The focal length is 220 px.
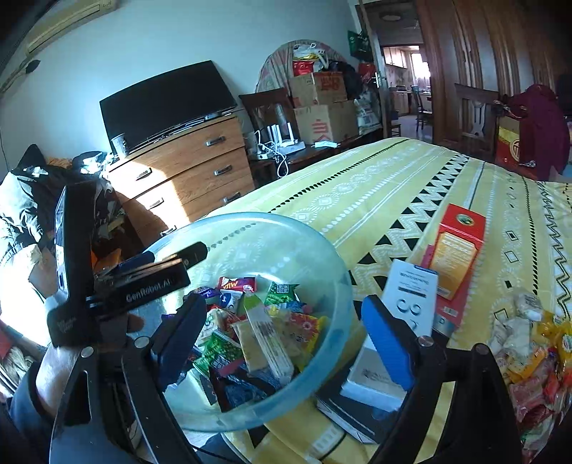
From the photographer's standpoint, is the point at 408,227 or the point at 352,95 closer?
the point at 408,227

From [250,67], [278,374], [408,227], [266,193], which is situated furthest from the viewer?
[250,67]

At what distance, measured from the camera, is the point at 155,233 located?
1066 mm

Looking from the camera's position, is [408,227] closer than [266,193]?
Yes

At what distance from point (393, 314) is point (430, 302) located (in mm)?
47

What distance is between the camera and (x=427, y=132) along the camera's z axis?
303.7 cm

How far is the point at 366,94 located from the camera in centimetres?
173.4

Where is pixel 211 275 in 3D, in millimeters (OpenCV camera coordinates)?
(-156, 79, 440)

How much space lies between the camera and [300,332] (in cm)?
25.2

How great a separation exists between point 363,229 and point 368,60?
2560 millimetres

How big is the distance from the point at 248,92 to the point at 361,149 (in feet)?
3.556

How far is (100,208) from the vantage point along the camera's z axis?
84.8 cm

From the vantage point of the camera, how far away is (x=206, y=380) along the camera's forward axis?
233 mm

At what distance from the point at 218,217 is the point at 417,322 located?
35.1 centimetres

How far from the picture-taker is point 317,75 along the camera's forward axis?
128.8 centimetres

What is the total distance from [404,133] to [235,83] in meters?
2.918

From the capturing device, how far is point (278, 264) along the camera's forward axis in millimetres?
448

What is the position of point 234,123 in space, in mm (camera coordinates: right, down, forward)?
(-287, -643, 1089)

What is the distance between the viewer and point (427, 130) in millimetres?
3117

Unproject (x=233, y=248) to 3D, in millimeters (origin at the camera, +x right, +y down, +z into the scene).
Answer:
(-121, 25, 502)

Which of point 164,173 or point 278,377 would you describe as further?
point 164,173

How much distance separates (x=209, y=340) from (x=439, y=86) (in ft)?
7.342

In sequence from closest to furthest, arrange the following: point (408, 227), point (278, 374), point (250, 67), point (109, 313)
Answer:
point (109, 313)
point (278, 374)
point (408, 227)
point (250, 67)
